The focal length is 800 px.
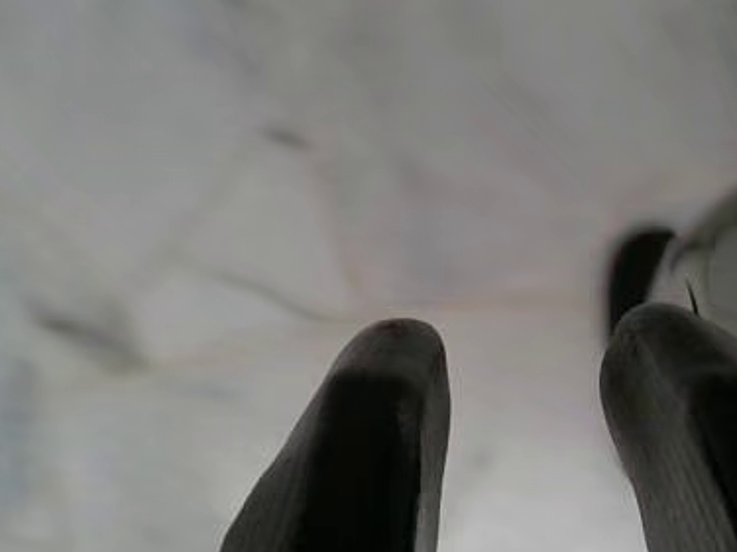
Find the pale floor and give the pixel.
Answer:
[228,73]

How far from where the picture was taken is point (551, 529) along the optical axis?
628mm

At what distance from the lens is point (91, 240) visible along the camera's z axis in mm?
774

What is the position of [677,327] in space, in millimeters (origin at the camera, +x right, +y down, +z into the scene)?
(34, 6, 87)

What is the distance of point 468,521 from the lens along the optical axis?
2.135 feet

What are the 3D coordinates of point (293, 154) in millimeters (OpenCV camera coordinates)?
(-60, -101, 681)

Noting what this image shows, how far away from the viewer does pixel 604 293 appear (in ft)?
1.971

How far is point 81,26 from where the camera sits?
31.42 inches

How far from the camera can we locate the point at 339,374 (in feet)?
0.318

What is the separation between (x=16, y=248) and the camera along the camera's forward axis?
31.66 inches

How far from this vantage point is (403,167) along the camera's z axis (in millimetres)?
642
